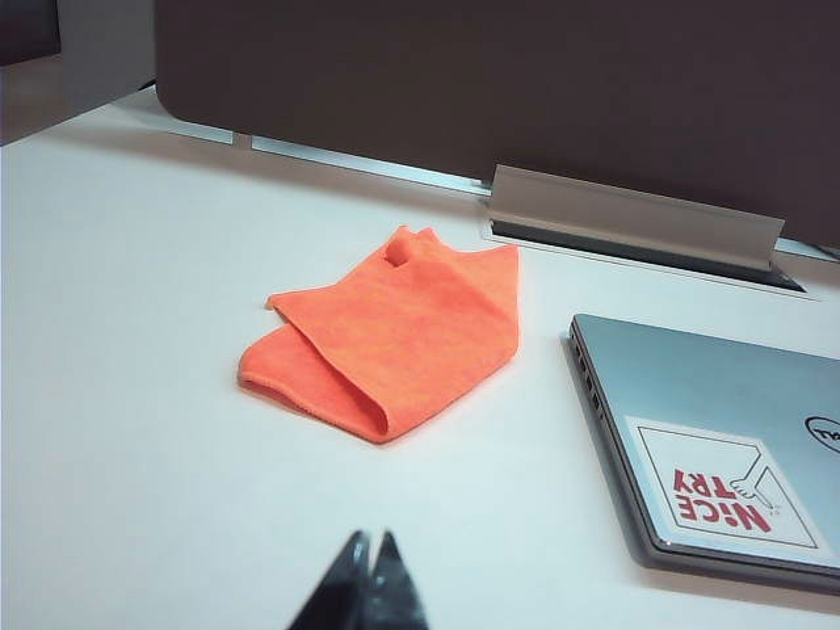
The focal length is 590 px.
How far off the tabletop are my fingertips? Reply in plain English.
The tool tip's height over the tabletop is 5.9 inches.
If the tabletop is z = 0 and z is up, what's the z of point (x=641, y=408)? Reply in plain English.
Measured up from the tabletop, point (x=641, y=408) is at 0.8 inches.
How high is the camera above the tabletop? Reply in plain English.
The lens's height over the tabletop is 9.1 inches.
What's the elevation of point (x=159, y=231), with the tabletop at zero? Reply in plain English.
Measured up from the tabletop, point (x=159, y=231) is at 0.0 inches.
